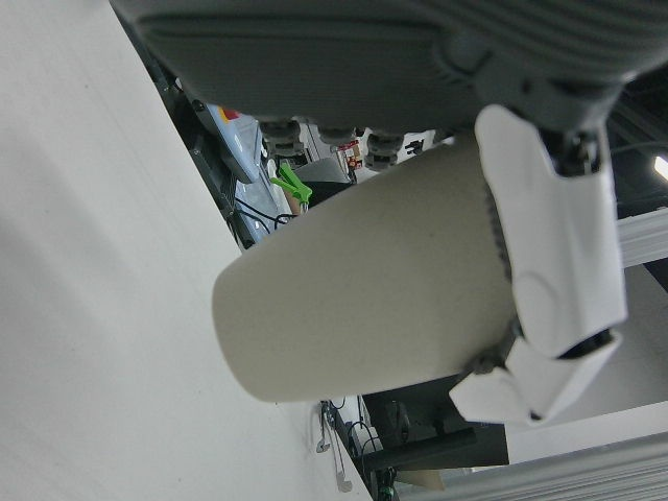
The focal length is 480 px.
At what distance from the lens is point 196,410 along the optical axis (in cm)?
42.0

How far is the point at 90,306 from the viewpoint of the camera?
1.051 feet

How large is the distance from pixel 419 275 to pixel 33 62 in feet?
1.092

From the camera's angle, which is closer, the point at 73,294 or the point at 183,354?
the point at 73,294

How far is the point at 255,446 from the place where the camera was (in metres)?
0.523

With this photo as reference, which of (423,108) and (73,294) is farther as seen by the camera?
(73,294)

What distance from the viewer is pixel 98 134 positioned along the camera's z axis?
38.3 cm

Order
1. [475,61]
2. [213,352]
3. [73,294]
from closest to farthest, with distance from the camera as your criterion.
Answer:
[475,61] → [73,294] → [213,352]

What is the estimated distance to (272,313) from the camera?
143 millimetres

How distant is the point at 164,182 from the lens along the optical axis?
1.554 ft

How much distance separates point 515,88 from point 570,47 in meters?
0.013

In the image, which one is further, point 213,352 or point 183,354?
point 213,352

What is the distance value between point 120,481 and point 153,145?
0.301 m

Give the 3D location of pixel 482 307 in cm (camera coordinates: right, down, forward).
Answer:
(3.7, 1.5, 12.1)

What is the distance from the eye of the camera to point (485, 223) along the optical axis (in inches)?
4.69

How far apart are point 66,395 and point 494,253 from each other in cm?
26.7

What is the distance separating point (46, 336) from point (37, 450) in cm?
6.1

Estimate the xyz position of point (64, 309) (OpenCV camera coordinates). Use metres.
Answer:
(-0.167, 0.038, 0.296)

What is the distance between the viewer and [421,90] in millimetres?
87

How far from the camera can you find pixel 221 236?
1.922 feet

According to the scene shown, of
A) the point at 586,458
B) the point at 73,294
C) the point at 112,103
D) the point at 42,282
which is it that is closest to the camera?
the point at 42,282

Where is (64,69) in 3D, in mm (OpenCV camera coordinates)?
(-203, -134, 360)

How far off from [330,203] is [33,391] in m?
0.216
